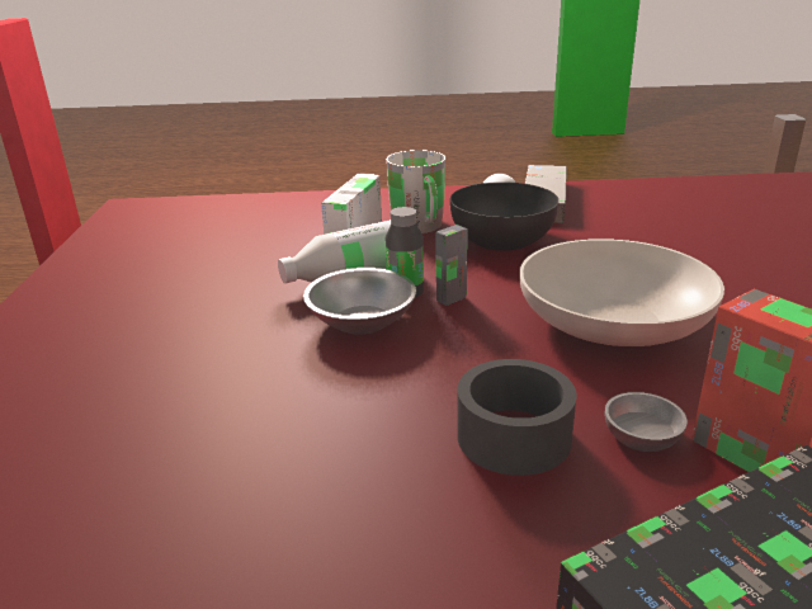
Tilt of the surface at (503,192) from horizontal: 83 deg
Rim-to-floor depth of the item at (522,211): 5cm
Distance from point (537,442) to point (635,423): 11cm
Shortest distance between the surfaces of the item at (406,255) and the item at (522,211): 11cm
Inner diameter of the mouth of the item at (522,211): 14cm
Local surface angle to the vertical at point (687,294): 50 deg
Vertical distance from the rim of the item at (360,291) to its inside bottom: 3cm
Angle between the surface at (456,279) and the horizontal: 90 deg
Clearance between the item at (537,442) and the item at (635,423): 3cm
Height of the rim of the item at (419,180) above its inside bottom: 10cm
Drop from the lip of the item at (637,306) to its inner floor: 5cm
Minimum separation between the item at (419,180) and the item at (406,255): 14cm
